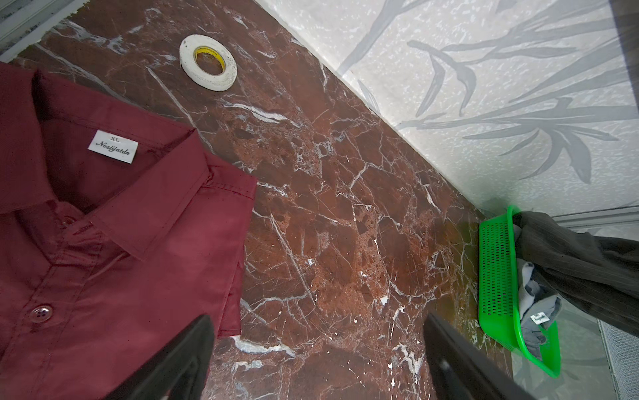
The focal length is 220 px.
Q1. What distance is point column 287, row 283 from the camera at? Round it.
A1. 0.31 m

Q2. Tell me the distance from the viewpoint to point column 112, row 309. Round it.
A2. 0.20 m

Q3. At what distance from the camera does point column 121, row 253 appear? Round it.
A3. 0.21 m

Q4. Need depth of point column 59, row 308 from the camera. Round it.
A4. 0.18 m

Q5. Quick check: how far is point column 331, row 316 from point column 287, row 283? Round it.
A5. 0.09 m

